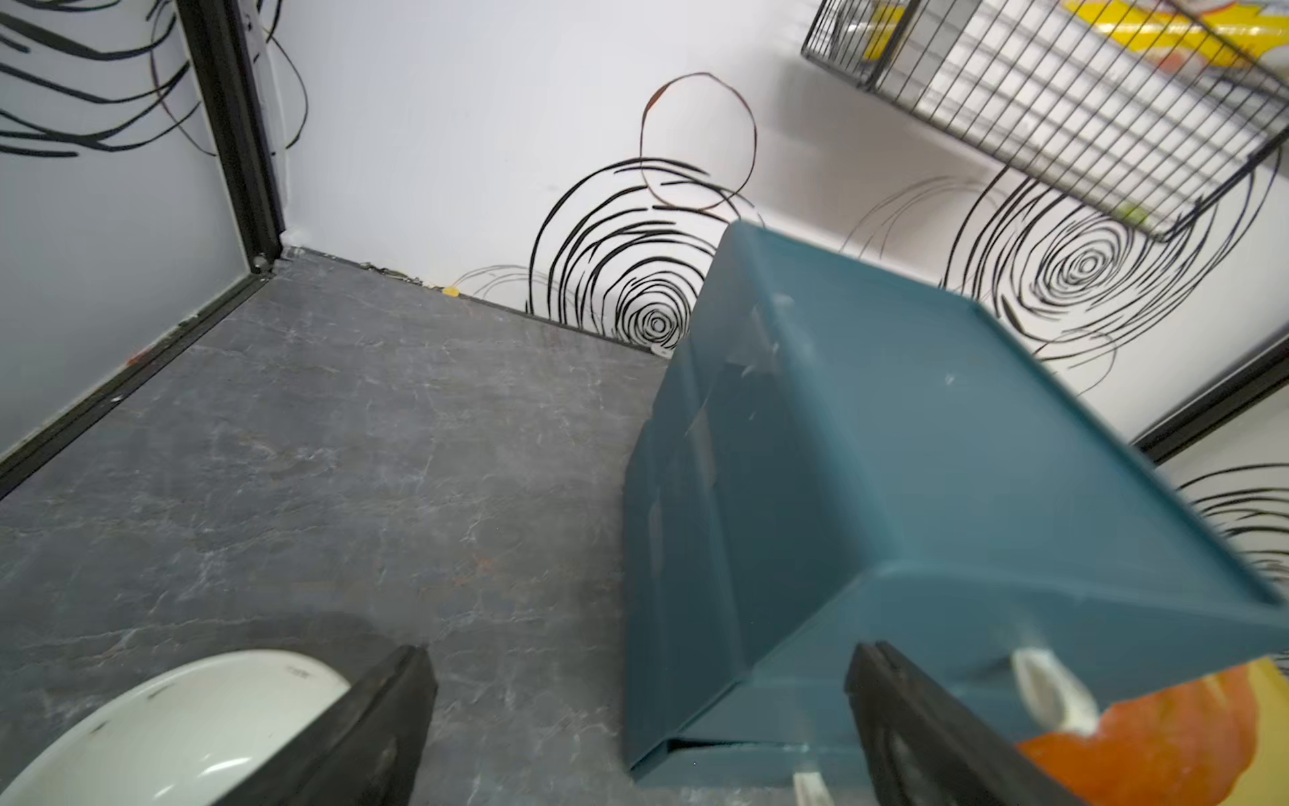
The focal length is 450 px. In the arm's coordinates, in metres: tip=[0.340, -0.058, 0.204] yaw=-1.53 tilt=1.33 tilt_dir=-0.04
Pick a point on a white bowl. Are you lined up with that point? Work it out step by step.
White bowl: pixel (185, 734)
Going straight down, the gripper lands: below the picture
Gap right in the picture ≈ -0.140 m
Gap up in the picture ≈ 0.018 m
Picture right, in the arm's axes = (cos(yaw), sin(yaw)) = (cos(-1.53), sin(-1.53)) = (0.041, -0.999)
Picture up, in the arm's axes = (-sin(yaw), cos(yaw)) = (0.999, 0.041)
Move = gap right · picture right + gap up · picture up = -0.140 · (0.041, -0.999) + 0.018 · (0.999, 0.041) = (0.012, 0.141) m
New position = tip + move = (0.340, -0.058) + (0.012, 0.141) = (0.352, 0.083) m
Length of the move = √(0.012² + 0.141²) = 0.142 m
Lined up (within 0.02 m)? 0.142 ≥ 0.02, so no
